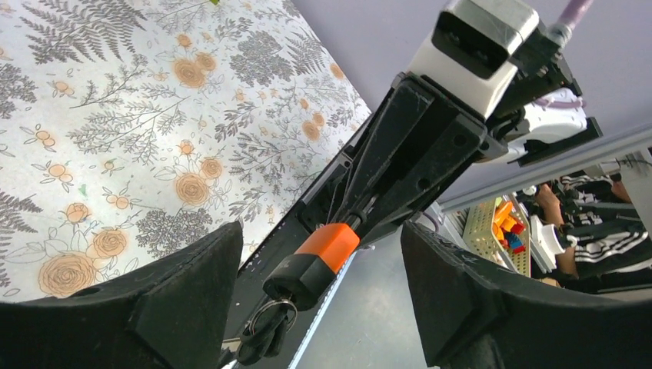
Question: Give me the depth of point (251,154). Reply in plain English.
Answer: Roughly 18.8 inches.

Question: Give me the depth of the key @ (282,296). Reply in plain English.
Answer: Roughly 6.0 inches.

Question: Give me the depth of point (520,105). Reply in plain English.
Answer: Roughly 9.7 inches.

